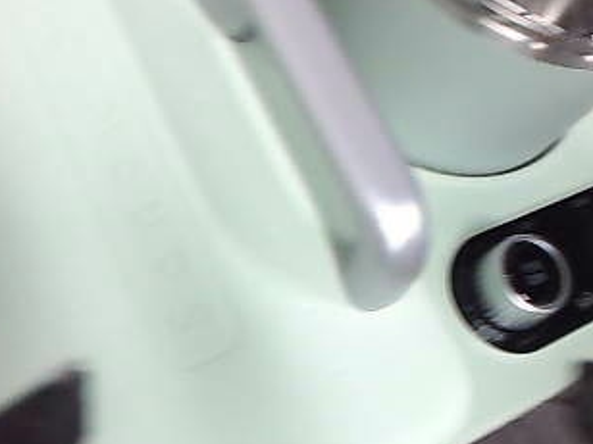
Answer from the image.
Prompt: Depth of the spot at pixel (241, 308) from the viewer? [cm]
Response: 27.3

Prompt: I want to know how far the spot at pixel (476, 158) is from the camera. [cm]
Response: 35.6

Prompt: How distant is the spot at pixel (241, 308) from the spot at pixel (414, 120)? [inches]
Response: 4.5

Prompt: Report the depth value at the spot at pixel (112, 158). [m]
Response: 0.282

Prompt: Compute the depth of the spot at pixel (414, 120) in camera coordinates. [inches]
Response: 13.4

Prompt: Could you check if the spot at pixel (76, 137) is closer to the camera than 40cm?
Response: yes

